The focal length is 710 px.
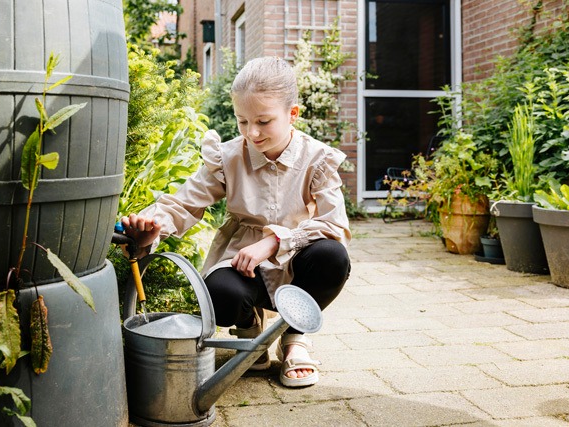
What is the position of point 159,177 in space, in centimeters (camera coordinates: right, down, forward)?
(-50, -15, 285)

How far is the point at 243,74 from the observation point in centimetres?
204

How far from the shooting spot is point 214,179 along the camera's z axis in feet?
7.26

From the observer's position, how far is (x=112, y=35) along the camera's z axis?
5.31 ft

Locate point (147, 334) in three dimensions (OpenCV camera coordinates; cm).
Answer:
(-34, 30, 177)

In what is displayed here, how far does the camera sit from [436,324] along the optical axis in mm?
2978

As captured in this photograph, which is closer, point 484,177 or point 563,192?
point 563,192

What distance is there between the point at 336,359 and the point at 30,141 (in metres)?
1.45

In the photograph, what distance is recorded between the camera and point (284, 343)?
7.60 ft

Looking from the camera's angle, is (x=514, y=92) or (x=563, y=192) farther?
(x=514, y=92)

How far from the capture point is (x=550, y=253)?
370cm

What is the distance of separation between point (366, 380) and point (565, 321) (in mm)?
1186

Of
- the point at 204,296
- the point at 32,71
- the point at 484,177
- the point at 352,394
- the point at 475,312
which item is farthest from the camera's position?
the point at 484,177

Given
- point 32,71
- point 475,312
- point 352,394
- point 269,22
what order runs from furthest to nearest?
1. point 269,22
2. point 475,312
3. point 352,394
4. point 32,71

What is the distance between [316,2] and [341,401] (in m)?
5.46

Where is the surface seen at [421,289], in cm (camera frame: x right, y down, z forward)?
(72, 40, 372)

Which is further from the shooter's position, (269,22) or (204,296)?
(269,22)

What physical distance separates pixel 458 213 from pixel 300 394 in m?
2.87

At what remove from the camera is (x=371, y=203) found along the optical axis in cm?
704

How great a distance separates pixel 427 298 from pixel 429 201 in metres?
1.63

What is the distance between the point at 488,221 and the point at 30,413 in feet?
12.5

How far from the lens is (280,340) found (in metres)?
2.37

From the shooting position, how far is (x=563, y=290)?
3.60 m
